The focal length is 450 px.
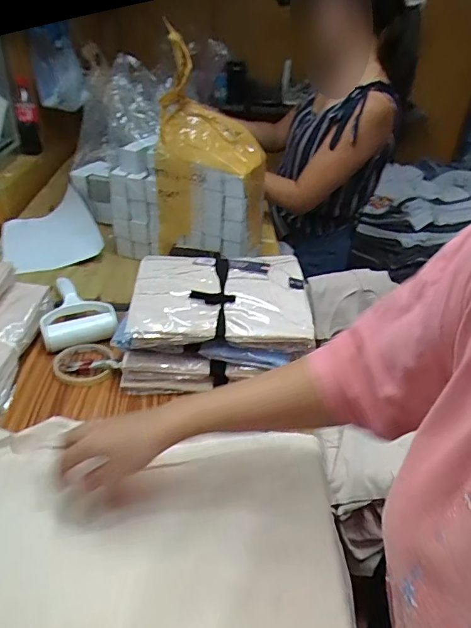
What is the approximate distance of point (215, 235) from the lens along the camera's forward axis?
2.804 feet

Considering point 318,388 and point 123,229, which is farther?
point 123,229

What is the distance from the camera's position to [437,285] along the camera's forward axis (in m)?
0.32

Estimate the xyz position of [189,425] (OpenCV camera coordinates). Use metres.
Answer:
(-0.045, 0.110, 0.444)

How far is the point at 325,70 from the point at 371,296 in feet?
1.88

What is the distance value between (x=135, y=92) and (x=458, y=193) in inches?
57.32

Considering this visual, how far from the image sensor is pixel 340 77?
1.18 metres

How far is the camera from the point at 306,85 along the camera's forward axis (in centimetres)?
215.7

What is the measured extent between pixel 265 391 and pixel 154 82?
2.395 feet

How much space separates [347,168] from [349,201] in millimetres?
126

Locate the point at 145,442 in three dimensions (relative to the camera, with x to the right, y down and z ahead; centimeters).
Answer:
(-8.9, 12.6, 44.3)

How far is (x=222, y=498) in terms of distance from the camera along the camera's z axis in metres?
0.53

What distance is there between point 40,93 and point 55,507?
103.1 centimetres

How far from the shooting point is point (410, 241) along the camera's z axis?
1.70 metres

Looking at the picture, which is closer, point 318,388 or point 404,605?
point 404,605

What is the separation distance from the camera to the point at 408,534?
26.5 cm

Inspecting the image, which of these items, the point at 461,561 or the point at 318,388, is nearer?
the point at 461,561

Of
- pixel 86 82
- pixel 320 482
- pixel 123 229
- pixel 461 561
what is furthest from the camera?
pixel 86 82

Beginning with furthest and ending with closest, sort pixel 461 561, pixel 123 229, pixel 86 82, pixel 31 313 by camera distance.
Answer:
1. pixel 86 82
2. pixel 123 229
3. pixel 31 313
4. pixel 461 561

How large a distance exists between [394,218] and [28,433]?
4.771 feet

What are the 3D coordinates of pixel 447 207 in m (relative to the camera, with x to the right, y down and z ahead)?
(0.814, -0.410, 1.737)

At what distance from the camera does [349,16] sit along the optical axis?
1089 millimetres

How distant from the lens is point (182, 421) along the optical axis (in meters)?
0.44
